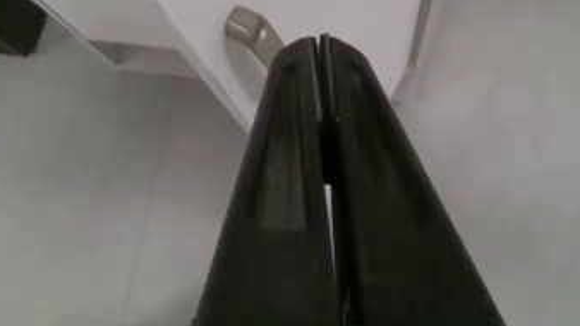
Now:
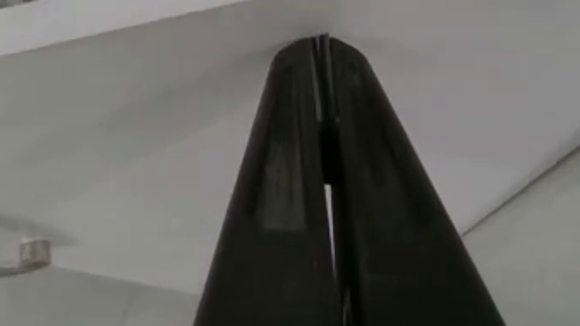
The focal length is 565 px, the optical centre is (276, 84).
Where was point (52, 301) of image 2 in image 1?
[93, 164]
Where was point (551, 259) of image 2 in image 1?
[520, 76]
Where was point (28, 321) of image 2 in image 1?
[74, 183]
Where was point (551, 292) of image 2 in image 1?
[521, 102]
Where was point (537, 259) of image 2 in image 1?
[508, 77]
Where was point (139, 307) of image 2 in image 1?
[169, 159]
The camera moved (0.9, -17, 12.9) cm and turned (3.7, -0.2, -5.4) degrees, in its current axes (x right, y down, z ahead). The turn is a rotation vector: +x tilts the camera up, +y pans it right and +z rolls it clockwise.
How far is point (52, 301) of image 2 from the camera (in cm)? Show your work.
Match in image 1: (93, 164)
Lens distortion: small
Corrected for the turn = (93, 164) rotated by (-3.7, 0.2, 5.4) degrees = (85, 184)
Disparity in y = 184 − 301 = -117 px
Pixels from centre = 184 − 84 = 100 px
Depth = (focal length × move down − pixels from centre × move ahead) ÷ disparity = (565 × (-17) − 100 × 12.9) ÷ (-117) = (-9605 − 1290) ÷ (-117) = -10895 ÷ (-117) = 93.1 cm
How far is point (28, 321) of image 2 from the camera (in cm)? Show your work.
Match in image 1: (74, 183)
Lens distortion: small
Corrected for the turn = (74, 183) rotated by (-3.7, 0.2, 5.4) degrees = (63, 201)
Disparity in y = 201 − 321 = -120 px
Pixels from centre = 201 − 84 = 117 px
Depth = (focal length × move down − pixels from centre × move ahead) ÷ disparity = (565 × (-17) − 117 × 12.9) ÷ (-120) = (-9605 − 1509.3) ÷ (-120) = -11114.3 ÷ (-120) = 92.6 cm
